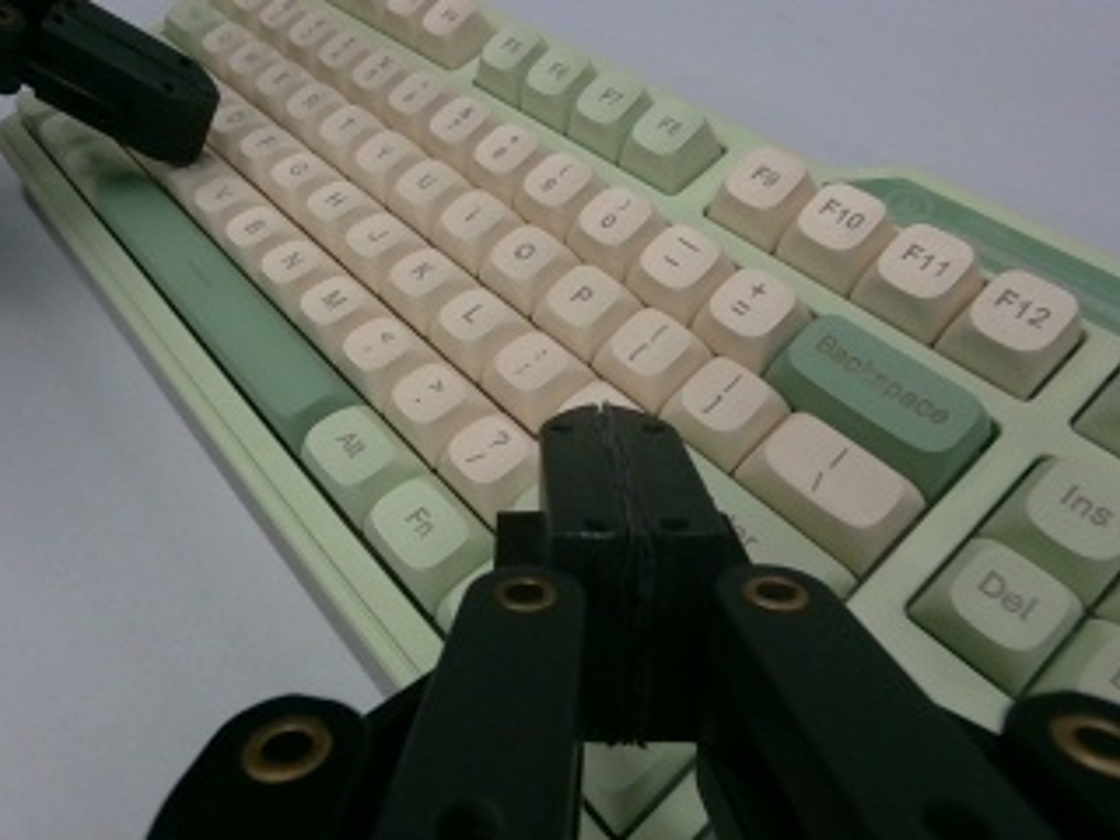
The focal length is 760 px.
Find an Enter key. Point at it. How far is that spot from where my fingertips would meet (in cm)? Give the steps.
Where the fingertips would meet: at (594, 463), depth ≈ 11.2 cm
Enter key: at (848, 379), depth ≈ 13.5 cm
Forward = object depth − fingertip depth = 13.5 − 11.2 = 2.3 cm
Right of the fingertips ≈ 4.7 cm
Down from the fingertips ≈ -1.4 cm
Distance = √(forward² + right² + down²) = √(2.3² + 4.7² + (-1.4)²) = 5.4 cm
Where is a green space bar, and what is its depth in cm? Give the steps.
Location: (274, 365)
Edges: (190, 327), (244, 277)
Size in the image = √((244 − 190)² + (327 − 277)²) = 74 px
Physical size ≈ 1.7 cm
Distance = focal length × physical size / size in the image = 760 × 1.7 / 74 = 17.5 cm
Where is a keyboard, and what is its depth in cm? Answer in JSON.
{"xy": [470, 239], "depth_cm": 17.4}
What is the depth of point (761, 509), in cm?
12.9
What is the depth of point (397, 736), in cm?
6.4
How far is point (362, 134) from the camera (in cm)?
20.3
